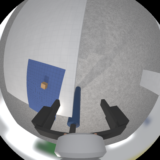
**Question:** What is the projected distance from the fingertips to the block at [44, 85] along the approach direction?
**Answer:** ~11.9 cm

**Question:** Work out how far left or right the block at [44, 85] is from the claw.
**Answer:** 17.7 cm left

